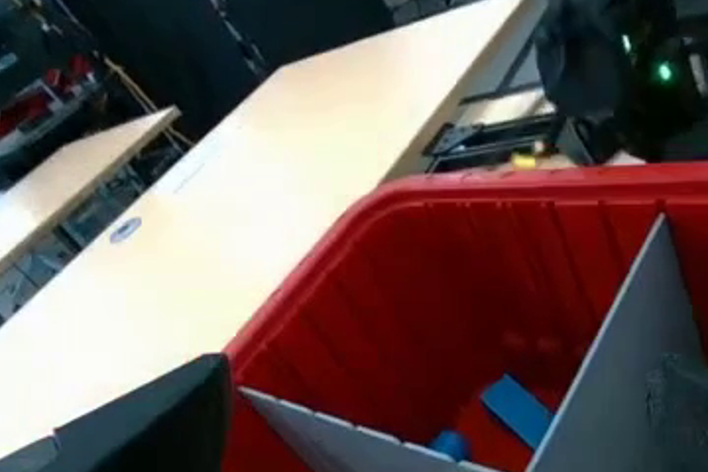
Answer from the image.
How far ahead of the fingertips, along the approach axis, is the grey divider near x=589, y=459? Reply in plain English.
Around 13.3 centimeters to go.
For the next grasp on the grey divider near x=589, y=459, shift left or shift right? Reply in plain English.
Confirmed: right.
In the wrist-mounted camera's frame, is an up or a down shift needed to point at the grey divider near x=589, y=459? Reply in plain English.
Down, as the camera sees it.
